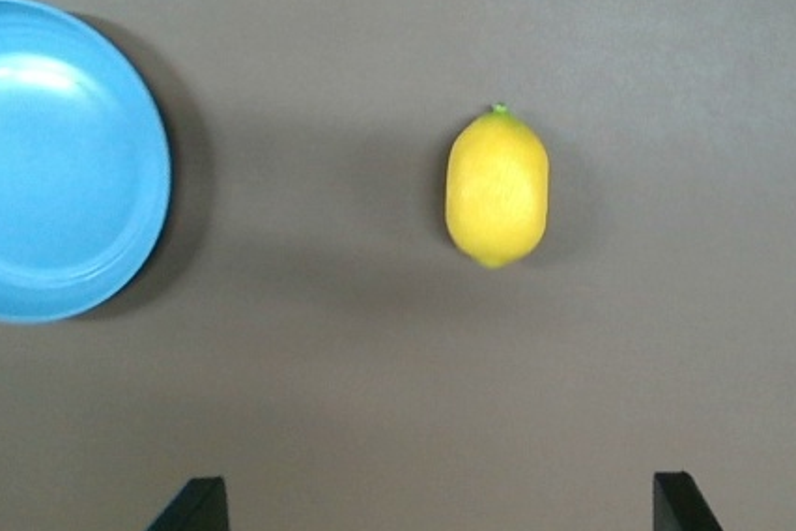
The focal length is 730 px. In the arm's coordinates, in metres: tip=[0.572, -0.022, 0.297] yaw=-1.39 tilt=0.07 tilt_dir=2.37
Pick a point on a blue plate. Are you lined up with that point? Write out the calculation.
Blue plate: pixel (27, 137)
Where the gripper would land: (491, 259)
Offset right in the image: about -0.291 m
Offset up in the image: about 0.069 m
Image right, in the arm's axes = (cos(yaw), sin(yaw)) = (cos(-1.39), sin(-1.39)) = (0.180, -0.984)
Image up, in the arm's axes = (-sin(yaw), cos(yaw)) = (0.984, 0.180)
Move = offset right * image right + offset up * image up = -0.291 * (0.180, -0.984) + 0.069 * (0.984, 0.180) = (0.016, 0.299) m
New position = tip + move = (0.572, -0.022) + (0.016, 0.299) = (0.588, 0.277) m
Distance to move = sqrt(0.016^2 + 0.299^2) = 0.299 m
Lined up (within 0.02 m)? 0.299 >= 0.02, so no
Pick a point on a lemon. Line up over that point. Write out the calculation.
Lemon: pixel (496, 193)
Where the gripper would land: (491, 259)
Offset right in the image: about 0.004 m
Offset up in the image: about 0.038 m
Image right, in the arm's axes = (cos(yaw), sin(yaw)) = (cos(-1.39), sin(-1.39)) = (0.180, -0.984)
Image up, in the arm's axes = (-sin(yaw), cos(yaw)) = (0.984, 0.180)
Move = offset right * image right + offset up * image up = 0.004 * (0.180, -0.984) + 0.038 * (0.984, 0.180) = (0.038, 0.003) m
New position = tip + move = (0.572, -0.022) + (0.038, 0.003) = (0.610, -0.019) m
Distance to move = sqrt(0.038^2 + 0.003^2) = 0.038 m
Lined up to begin with (within 0.02 m)? 0.038 >= 0.02, so no
